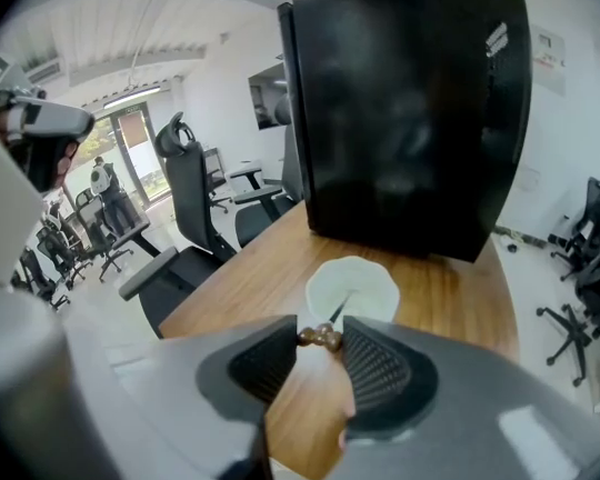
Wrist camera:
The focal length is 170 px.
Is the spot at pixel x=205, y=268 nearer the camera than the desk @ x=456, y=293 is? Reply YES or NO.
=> NO.
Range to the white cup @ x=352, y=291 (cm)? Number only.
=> 22
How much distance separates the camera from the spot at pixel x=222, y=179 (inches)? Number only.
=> 102
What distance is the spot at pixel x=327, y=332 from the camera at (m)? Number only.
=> 0.11
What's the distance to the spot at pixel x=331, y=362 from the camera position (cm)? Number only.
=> 19
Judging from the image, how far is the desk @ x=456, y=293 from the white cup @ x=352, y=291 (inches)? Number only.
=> 8
